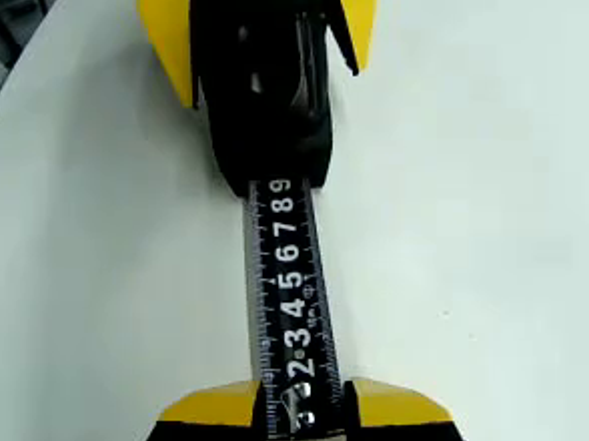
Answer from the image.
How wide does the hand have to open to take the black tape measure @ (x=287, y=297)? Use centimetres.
2.3 centimeters.
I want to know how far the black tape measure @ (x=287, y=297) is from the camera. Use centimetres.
13.4 centimeters.
